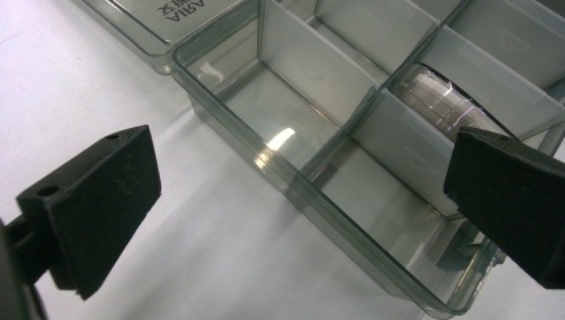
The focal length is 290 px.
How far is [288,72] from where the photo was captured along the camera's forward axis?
0.147 m

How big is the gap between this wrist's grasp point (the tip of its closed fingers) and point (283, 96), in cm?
5.3

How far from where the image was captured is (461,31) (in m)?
0.167

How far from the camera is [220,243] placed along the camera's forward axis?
125 millimetres

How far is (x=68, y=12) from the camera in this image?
15.9 cm

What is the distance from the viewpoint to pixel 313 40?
0.390ft

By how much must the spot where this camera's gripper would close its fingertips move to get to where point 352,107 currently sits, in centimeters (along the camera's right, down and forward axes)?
(2.7, -1.9, 2.2)

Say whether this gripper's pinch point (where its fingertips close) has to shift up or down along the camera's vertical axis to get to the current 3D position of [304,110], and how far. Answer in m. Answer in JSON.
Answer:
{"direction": "up", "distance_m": 0.021}

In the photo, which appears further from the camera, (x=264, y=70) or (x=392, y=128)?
(x=264, y=70)

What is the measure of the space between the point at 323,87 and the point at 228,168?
2.31 inches

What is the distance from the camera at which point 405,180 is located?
13.9 centimetres

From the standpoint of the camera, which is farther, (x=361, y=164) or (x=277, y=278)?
(x=361, y=164)

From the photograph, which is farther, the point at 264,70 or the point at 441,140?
the point at 264,70

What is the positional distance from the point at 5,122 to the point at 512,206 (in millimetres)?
196

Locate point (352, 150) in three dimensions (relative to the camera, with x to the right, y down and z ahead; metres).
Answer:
(0.035, -0.005, 0.145)

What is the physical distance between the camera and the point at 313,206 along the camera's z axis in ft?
0.323

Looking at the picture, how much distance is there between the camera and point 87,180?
6.0 centimetres

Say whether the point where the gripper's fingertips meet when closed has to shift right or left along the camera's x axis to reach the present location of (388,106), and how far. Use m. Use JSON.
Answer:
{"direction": "right", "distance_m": 0.037}

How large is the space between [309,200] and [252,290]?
50mm

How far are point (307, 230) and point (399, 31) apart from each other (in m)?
0.106

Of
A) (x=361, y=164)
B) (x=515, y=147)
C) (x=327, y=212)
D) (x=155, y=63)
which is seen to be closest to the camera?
(x=515, y=147)

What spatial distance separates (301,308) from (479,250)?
0.069 meters

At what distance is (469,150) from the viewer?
0.079m

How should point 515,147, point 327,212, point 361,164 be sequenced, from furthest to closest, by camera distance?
point 361,164, point 327,212, point 515,147

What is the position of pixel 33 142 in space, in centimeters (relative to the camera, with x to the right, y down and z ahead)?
(-11.4, -0.8, 13.1)

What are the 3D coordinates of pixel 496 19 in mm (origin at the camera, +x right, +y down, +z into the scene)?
(112, -74, 151)

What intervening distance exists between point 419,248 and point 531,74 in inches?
4.59
